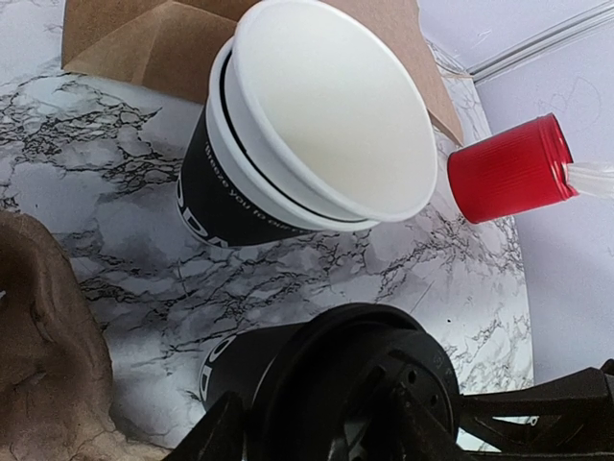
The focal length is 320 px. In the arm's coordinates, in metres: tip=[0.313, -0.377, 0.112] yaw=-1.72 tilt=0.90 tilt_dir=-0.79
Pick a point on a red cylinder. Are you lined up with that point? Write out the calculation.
Red cylinder: at (510, 173)
Spot straight below the gripper: (316, 405)
Gap right in the image ≈ 0.302 m
Gap up in the image ≈ 0.179 m
Image right, in the arm's axes = (cos(yaw), sin(yaw)) = (cos(-1.72), sin(-1.72)) = (-0.149, -0.989)
Image up, in the arm's axes = (-sin(yaw), cos(yaw)) = (0.989, -0.149)
Move = gap right · image right + gap up · image up = 0.302 · (-0.149, -0.989) + 0.179 · (0.989, -0.149) = (0.132, -0.325) m
New position = tip + move = (0.313, -0.377) + (0.132, -0.325) = (0.445, -0.702) m
Distance to move = √(0.132² + (-0.325)²) = 0.351 m
Lined up (within 0.02 m)? 0.351 ≥ 0.02, so no
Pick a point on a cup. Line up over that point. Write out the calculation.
Cup: at (250, 181)
Spot straight below the gripper: (316, 405)
Gap right in the image ≈ -0.024 m
Gap up in the image ≈ 0.068 m
Image right, in the arm's axes = (cos(yaw), sin(yaw)) = (cos(-1.72), sin(-1.72)) = (-0.149, -0.989)
Image up, in the arm's axes = (-sin(yaw), cos(yaw)) = (0.989, -0.149)
Move = gap right · image right + gap up · image up = -0.024 · (-0.149, -0.989) + 0.068 · (0.989, -0.149) = (0.071, 0.014) m
New position = tip + move = (0.313, -0.377) + (0.071, 0.014) = (0.384, -0.363) m
Distance to move = √(0.071² + 0.014²) = 0.072 m
Lined up before the move (within 0.02 m)? 0.072 ≥ 0.02, so no
